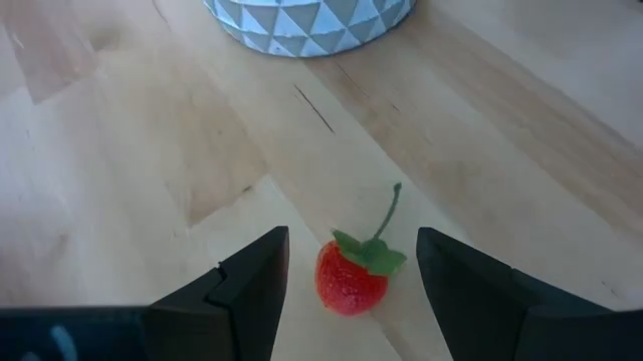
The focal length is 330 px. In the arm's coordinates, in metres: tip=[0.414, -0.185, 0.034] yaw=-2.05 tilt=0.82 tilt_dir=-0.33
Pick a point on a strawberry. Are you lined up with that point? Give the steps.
Strawberry: pixel (354, 276)
Where the gripper would land if lowered straight down: (356, 247)
Error right in the picture ≈ -0.001 m
Error up in the picture ≈ -0.011 m
Picture right, in the arm's axes = (cos(yaw), sin(yaw)) = (cos(-2.05), sin(-2.05)) = (-0.461, -0.887)
Picture up, in the arm's axes = (-sin(yaw), cos(yaw)) = (0.887, -0.461)
Move = error right × picture right + error up × picture up = -0.001 × (-0.461, -0.887) + (-0.011) × (0.887, -0.461) = (-0.009, 0.006) m
New position = tip + move = (0.414, -0.185) + (-0.009, 0.006) = (0.405, -0.179) m
Distance to move = √((-0.009)² + 0.006²) = 0.011 m
Lined up (within 0.02 m)? 0.011 < 0.02, so yes
